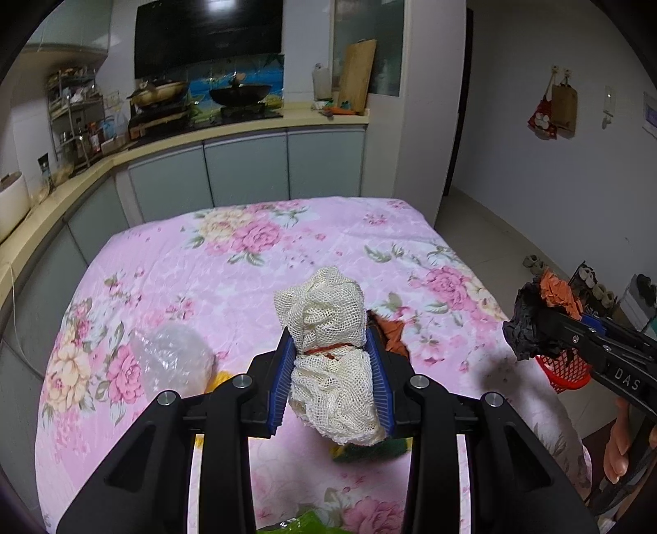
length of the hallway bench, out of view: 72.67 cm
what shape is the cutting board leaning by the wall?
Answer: roughly rectangular
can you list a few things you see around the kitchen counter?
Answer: stove, pans, cutting board, wire rack
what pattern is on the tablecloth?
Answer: pink and cream flowers with leaves
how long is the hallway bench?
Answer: the hallway bench is 72.67 cm long.
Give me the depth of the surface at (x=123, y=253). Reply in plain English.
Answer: Approximately 33.6 cm.
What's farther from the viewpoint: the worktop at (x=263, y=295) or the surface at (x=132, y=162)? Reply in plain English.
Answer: That would be the surface at (x=132, y=162).
